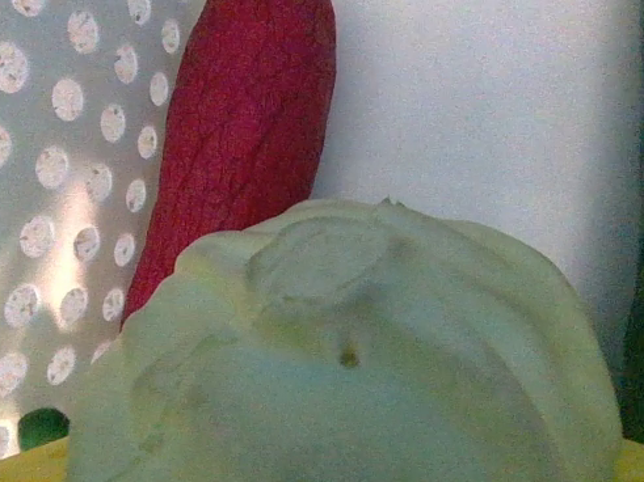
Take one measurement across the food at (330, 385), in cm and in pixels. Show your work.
Physical size: about 7.4 cm
Opposite edges: (84, 385), (610, 385)
Size in pixels = 610 - 84 = 526 px
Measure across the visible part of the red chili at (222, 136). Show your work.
Physical size: about 3.8 cm
Opposite edges: (167, 124), (319, 157)
Size in pixels = sqrt((319 - 167)^2 + (157 - 124)^2) = 156 px
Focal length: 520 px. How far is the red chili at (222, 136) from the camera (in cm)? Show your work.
Distance from the camera = focal length * physical size / size in pixels = 520 * 3.8 / 156 = 12.7 cm
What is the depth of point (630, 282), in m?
0.132
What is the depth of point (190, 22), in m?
0.142
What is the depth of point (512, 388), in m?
0.062
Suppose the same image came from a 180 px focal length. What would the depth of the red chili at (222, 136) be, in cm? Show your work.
Distance from the camera = focal length * physical size / size in pixels = 180 * 3.8 / 156 = 4.4 cm
